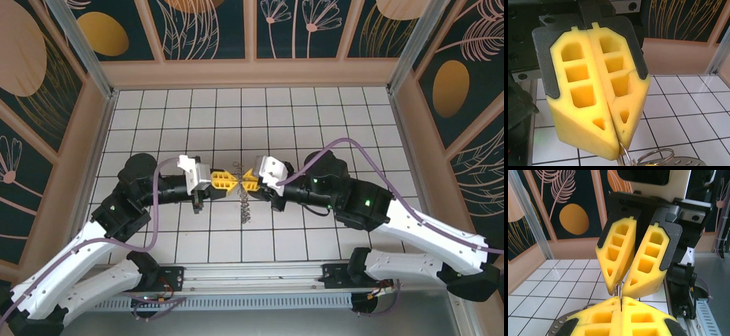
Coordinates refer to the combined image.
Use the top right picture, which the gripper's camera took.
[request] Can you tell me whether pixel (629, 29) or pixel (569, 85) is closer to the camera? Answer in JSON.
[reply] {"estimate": "pixel (569, 85)"}
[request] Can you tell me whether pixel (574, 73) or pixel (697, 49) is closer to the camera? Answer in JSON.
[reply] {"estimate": "pixel (574, 73)"}
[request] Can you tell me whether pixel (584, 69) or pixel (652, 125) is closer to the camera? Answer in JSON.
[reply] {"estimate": "pixel (584, 69)"}
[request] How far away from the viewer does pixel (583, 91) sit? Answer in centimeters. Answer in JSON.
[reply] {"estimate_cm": 10}
